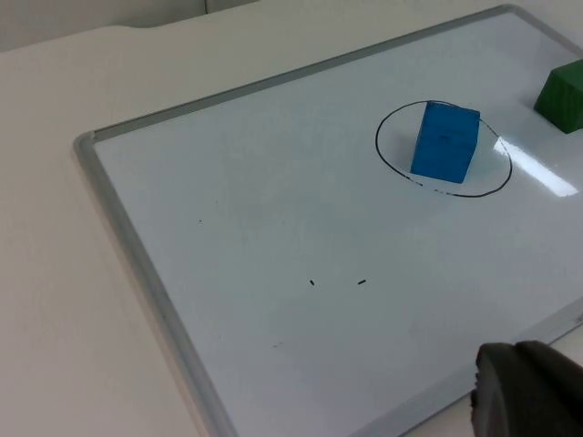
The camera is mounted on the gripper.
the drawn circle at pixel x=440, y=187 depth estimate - 52.7 centimeters.
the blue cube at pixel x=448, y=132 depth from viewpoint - 49.8 centimeters.
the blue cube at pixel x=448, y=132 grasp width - 4.9 centimeters.
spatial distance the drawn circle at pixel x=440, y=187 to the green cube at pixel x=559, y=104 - 16.6 centimeters.
